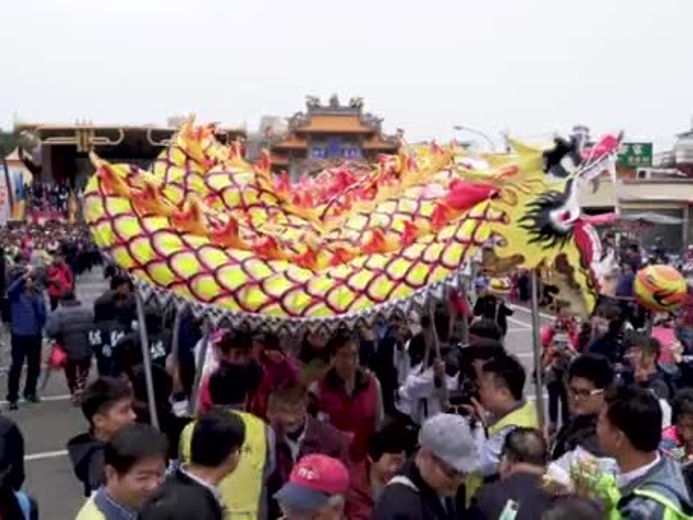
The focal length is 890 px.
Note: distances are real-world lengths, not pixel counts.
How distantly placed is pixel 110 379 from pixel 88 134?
3853 mm

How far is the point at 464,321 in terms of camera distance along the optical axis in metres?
6.12

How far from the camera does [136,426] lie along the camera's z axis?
288cm

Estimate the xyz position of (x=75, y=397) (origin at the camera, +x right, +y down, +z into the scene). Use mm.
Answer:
(-2853, 1448, 9459)

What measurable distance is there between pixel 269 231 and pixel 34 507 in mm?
2120

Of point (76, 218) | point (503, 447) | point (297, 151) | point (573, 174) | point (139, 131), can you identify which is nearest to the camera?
point (503, 447)

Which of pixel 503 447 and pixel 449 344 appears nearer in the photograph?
pixel 503 447

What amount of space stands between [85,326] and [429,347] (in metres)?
4.32

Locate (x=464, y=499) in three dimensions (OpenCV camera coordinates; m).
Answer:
(0.43, 0.88, 3.25)

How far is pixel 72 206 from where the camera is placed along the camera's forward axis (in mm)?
6478

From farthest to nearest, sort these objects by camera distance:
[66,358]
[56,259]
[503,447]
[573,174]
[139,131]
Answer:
[56,259], [66,358], [139,131], [573,174], [503,447]

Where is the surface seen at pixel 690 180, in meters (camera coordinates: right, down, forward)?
(16.98, -3.94, 43.03)

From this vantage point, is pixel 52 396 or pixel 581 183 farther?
pixel 52 396

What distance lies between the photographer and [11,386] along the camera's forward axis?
9321 millimetres

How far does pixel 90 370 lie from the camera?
1063 cm

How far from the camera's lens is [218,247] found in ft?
14.2

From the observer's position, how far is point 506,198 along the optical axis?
4.10m

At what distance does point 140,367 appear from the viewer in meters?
5.09

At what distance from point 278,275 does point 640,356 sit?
2395mm

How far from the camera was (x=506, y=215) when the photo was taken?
407cm

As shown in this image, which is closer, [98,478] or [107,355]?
[98,478]

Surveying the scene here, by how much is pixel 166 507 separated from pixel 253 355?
212 cm

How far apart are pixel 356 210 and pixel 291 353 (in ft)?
3.01
